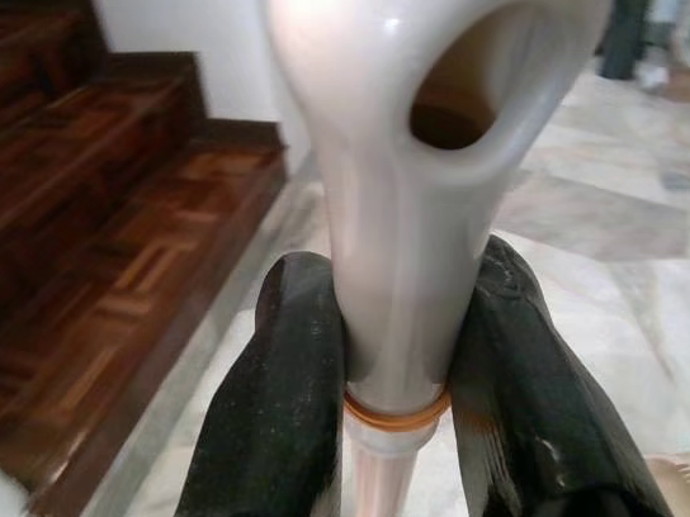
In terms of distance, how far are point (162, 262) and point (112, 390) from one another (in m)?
0.266

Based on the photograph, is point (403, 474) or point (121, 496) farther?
point (121, 496)

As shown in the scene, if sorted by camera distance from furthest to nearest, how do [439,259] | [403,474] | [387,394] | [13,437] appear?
1. [13,437]
2. [403,474]
3. [387,394]
4. [439,259]

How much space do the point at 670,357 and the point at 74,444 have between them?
3.305ft

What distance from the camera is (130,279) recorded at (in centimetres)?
95.8

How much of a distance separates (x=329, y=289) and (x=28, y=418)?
0.878 meters

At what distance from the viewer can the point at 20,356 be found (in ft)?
2.803

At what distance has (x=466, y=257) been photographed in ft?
0.224

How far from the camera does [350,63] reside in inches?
3.10

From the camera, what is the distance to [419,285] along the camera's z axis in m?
0.068

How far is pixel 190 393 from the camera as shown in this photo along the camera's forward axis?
98.6 cm

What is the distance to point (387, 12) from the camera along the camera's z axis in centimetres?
7.2

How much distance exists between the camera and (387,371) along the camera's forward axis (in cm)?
8.3

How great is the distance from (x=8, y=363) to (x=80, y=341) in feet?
0.368

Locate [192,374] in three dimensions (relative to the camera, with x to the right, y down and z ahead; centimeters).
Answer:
(-28.6, 21.7, 98.7)

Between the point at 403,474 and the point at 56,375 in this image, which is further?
the point at 56,375

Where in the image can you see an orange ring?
(397, 422)

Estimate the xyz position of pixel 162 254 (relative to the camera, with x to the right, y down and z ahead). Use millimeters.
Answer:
(-349, -9, 1006)
